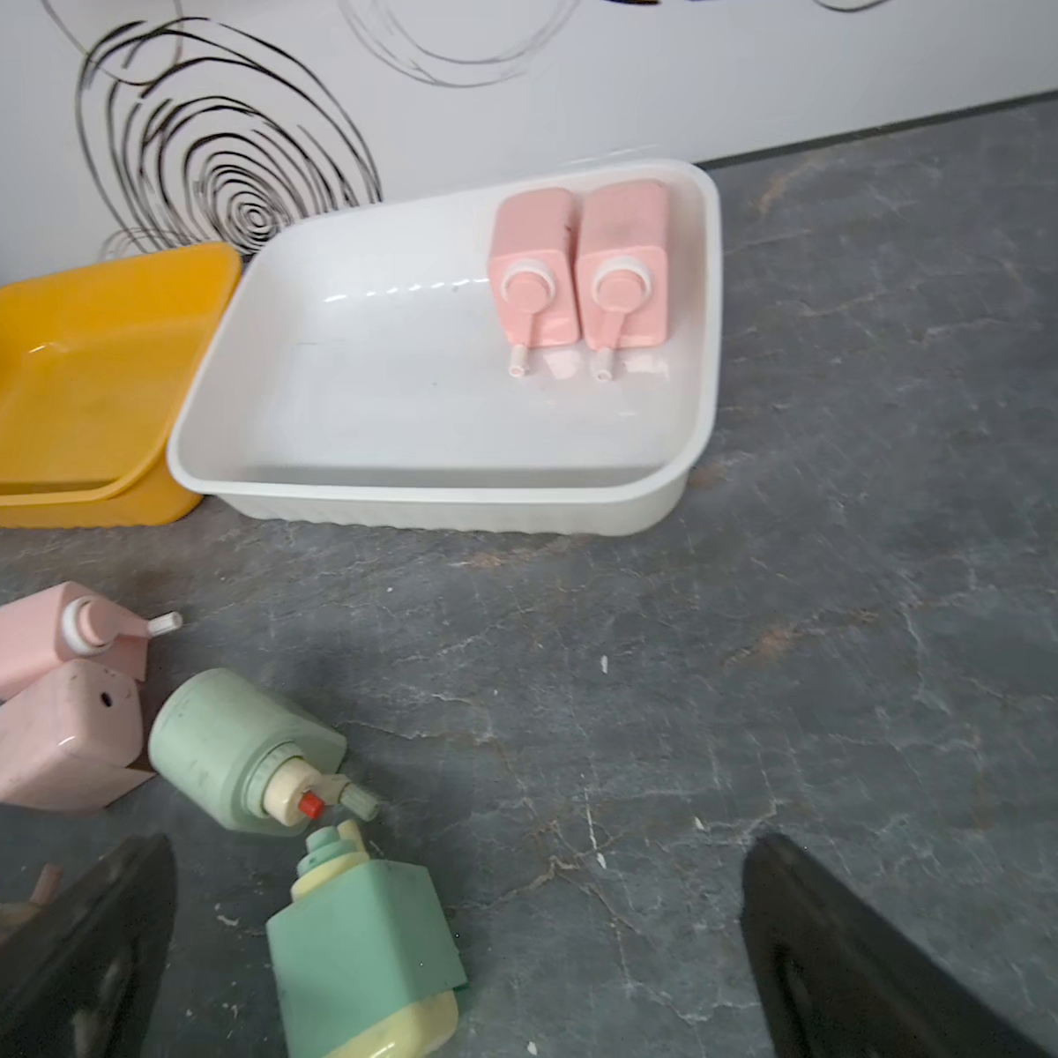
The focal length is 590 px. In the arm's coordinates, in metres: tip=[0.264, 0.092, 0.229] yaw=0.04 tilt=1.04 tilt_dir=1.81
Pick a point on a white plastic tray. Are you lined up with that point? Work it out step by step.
White plastic tray: pixel (358, 413)
Where the gripper would land if lowered vertically: (610, 897)
Error right in the image ≈ -0.155 m
Error up in the image ≈ 0.306 m
Image right, in the arm's axes = (cos(yaw), sin(yaw)) = (cos(0.04), sin(0.04)) = (0.999, 0.040)
Image up, in the arm's axes = (-sin(yaw), cos(yaw)) = (-0.040, 0.999)
Move = error right * image right + error up * image up = -0.155 * (0.999, 0.040) + 0.306 * (-0.040, 0.999) = (-0.167, 0.299) m
Target = tip + move = (0.264, 0.092) + (-0.167, 0.299) = (0.097, 0.391) m
Length of the move = sqrt((-0.167)^2 + 0.299^2) = 0.342 m
Lined up (within 0.02 m)? 0.342 >= 0.02, so no
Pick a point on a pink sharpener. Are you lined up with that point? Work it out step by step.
Pink sharpener: pixel (534, 218)
Where the gripper would land if lowered vertically: (610, 897)
Error right in the image ≈ 0.006 m (measured in the arm's xy plane; from this camera angle, the point appears left of the landing spot)
Error up in the image ≈ 0.355 m
Image right, in the arm's axes = (cos(yaw), sin(yaw)) = (cos(0.04), sin(0.04)) = (0.999, 0.040)
Image up, in the arm's axes = (-sin(yaw), cos(yaw)) = (-0.040, 0.999)
Move = error right * image right + error up * image up = 0.006 * (0.999, 0.040) + 0.355 * (-0.040, 0.999) = (-0.008, 0.355) m
Target = tip + move = (0.264, 0.092) + (-0.008, 0.355) = (0.256, 0.447) m
Length of the move = sqrt((-0.008)^2 + 0.355^2) = 0.355 m
Lined up (within 0.02 m)? 0.355 >= 0.02, so no
